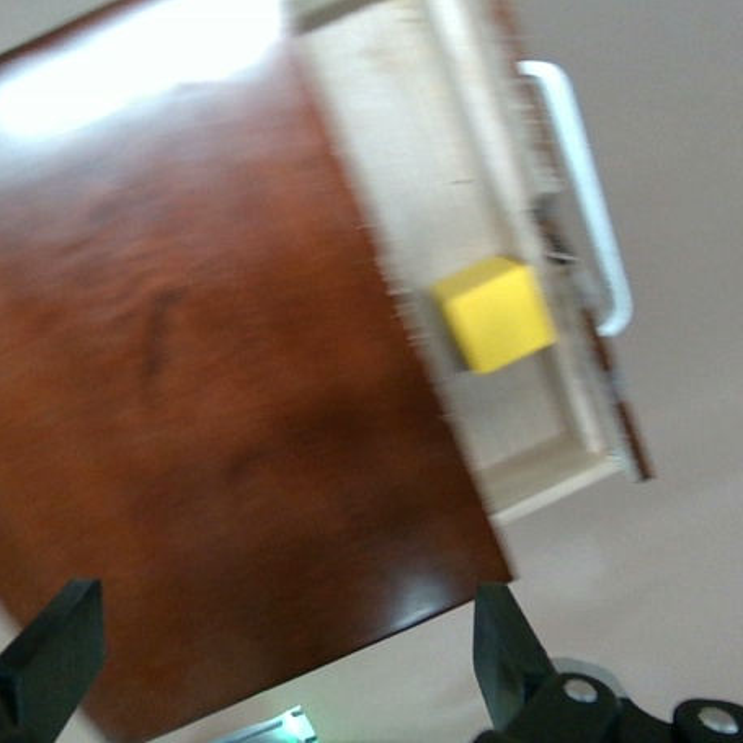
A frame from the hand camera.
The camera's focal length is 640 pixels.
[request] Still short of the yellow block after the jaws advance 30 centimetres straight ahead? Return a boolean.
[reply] False
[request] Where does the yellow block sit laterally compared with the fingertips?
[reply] 10.2 centimetres right
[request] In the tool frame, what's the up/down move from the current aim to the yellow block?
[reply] 7.4 centimetres up
